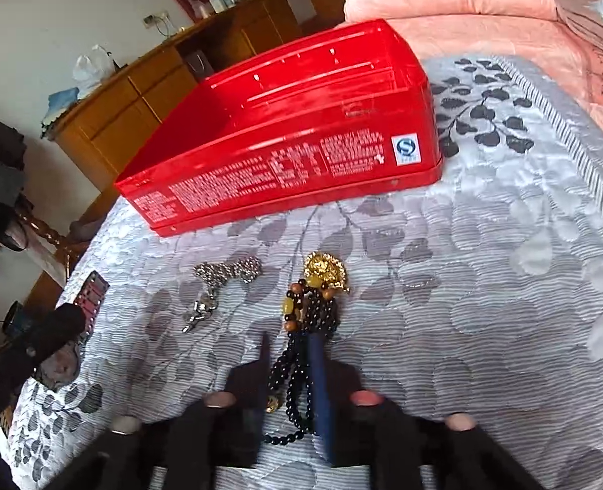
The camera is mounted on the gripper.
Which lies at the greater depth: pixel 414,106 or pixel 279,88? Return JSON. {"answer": "pixel 279,88"}
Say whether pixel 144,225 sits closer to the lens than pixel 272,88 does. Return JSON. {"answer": true}
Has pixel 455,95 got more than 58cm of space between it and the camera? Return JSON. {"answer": false}
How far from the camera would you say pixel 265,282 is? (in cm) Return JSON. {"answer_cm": 18.3}
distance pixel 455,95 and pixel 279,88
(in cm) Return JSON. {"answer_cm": 21.6}
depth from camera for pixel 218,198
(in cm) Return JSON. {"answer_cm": 21.5}
